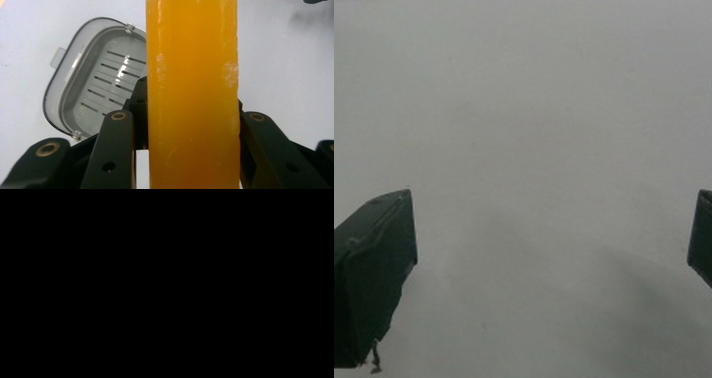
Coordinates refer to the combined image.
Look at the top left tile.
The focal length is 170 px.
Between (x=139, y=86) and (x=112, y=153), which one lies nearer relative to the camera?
(x=112, y=153)

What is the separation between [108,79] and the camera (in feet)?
0.613

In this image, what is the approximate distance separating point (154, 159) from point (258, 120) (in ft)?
0.156

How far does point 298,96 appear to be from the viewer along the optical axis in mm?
216

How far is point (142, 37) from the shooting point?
185 mm

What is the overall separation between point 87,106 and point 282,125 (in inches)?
9.14

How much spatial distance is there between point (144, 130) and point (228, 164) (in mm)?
42

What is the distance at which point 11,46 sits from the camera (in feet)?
0.764

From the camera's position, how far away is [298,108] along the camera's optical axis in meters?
0.213

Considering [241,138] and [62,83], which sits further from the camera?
[62,83]

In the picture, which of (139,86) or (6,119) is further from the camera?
(6,119)

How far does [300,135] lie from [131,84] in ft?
0.696

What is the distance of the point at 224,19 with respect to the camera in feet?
0.228

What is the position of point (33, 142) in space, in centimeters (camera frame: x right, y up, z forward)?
(-16.6, -6.0, 21.1)

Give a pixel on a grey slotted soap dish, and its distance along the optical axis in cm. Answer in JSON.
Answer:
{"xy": [95, 90], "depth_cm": 18.9}

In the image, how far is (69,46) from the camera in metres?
0.162

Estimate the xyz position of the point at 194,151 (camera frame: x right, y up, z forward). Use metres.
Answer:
(0.011, -0.023, 0.070)

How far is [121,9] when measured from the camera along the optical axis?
0.785ft
